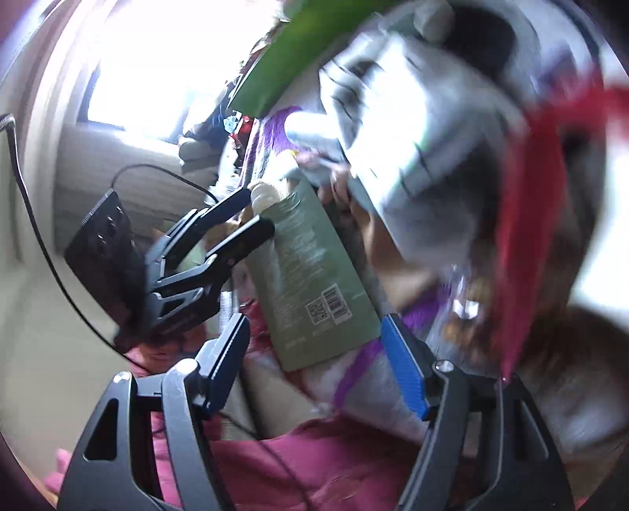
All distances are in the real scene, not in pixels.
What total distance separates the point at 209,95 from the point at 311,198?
2724 mm

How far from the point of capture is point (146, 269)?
17.7cm

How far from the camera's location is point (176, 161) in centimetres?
211.8

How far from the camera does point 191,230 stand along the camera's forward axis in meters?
0.217

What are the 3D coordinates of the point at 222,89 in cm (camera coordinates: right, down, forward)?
(-71.4, -126.7, 141.4)

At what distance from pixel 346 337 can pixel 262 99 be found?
468 millimetres

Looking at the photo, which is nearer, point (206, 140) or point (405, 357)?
point (405, 357)

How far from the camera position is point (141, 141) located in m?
1.832

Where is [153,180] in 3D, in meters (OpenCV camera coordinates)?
(-1.784, -0.835, 2.114)

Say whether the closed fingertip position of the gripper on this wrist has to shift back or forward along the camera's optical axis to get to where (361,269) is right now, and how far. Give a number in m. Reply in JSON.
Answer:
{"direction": "forward", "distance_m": 0.032}

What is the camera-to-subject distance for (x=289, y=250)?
0.592 feet

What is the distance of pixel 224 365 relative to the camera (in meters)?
0.083

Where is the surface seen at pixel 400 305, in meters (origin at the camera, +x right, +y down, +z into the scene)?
(0.048, 0.028, 0.132)

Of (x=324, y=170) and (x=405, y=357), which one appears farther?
(x=324, y=170)

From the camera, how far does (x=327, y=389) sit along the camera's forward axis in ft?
0.513

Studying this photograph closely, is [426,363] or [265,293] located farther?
[265,293]

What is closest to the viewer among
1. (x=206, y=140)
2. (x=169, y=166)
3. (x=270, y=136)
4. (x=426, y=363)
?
(x=426, y=363)

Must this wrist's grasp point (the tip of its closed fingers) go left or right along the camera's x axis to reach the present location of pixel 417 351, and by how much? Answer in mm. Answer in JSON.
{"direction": "right", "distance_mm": 37}

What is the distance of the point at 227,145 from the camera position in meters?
1.378

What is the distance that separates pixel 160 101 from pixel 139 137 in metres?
0.443

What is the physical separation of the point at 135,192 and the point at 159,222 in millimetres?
471

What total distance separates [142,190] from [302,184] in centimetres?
280.2

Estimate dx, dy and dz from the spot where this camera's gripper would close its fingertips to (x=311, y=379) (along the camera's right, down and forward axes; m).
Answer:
(-0.005, 0.055, 0.036)

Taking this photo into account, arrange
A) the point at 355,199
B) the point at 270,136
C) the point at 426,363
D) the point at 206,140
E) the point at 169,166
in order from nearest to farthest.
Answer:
the point at 426,363 → the point at 355,199 → the point at 270,136 → the point at 206,140 → the point at 169,166

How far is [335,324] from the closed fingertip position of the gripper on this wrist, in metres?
0.030

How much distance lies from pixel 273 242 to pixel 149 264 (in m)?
0.119

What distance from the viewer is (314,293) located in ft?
0.546
